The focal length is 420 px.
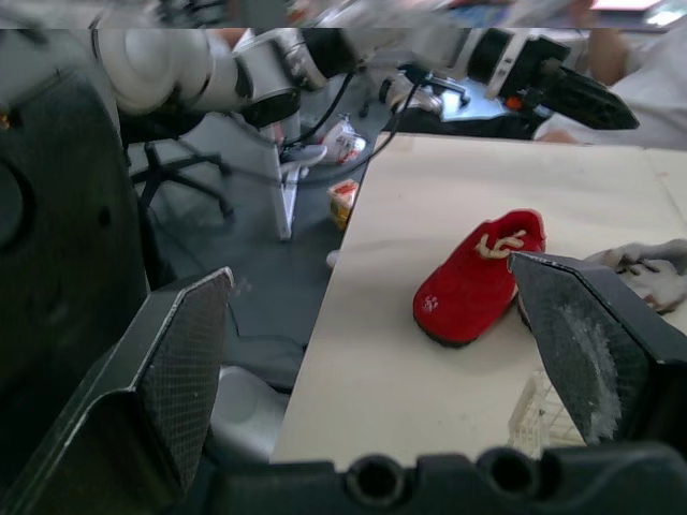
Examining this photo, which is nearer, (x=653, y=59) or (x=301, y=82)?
(x=301, y=82)

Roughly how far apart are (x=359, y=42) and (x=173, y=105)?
17.3cm

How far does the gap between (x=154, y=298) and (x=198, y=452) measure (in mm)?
29

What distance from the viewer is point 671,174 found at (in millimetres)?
639

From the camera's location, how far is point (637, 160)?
2.221 feet

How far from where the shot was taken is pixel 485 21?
0.322m

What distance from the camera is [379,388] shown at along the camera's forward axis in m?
0.360

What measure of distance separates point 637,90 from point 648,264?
67.6cm

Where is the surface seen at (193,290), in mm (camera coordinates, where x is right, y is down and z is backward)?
(-30, 6, -81)

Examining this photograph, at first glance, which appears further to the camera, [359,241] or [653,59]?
[653,59]

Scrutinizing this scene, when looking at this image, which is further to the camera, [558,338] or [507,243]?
[507,243]

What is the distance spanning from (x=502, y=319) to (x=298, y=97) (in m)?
0.298

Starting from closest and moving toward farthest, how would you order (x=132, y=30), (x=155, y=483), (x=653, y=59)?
1. (x=155, y=483)
2. (x=132, y=30)
3. (x=653, y=59)

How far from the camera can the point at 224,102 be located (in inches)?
15.41

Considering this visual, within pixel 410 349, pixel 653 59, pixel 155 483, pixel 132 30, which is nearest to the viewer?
pixel 155 483

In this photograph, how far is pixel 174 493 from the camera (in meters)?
0.069

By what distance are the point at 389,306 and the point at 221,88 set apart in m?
0.261

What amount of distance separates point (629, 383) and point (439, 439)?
0.961 ft

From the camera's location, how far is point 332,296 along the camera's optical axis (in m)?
0.435

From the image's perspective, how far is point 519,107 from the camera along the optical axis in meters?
0.360

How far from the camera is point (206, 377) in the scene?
0.270 ft

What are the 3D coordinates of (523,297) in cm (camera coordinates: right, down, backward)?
(4.2, 0.9, -10.0)

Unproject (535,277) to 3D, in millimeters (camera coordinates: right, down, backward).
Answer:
(42, 4, -93)
